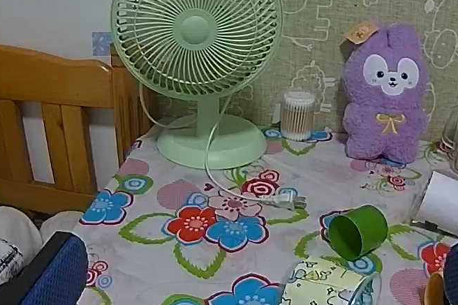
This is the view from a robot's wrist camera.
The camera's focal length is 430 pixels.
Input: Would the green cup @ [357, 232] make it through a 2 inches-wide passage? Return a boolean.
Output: false
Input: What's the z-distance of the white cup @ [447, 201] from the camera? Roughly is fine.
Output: 19 inches
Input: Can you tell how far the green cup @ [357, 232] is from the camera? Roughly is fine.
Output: 18 inches
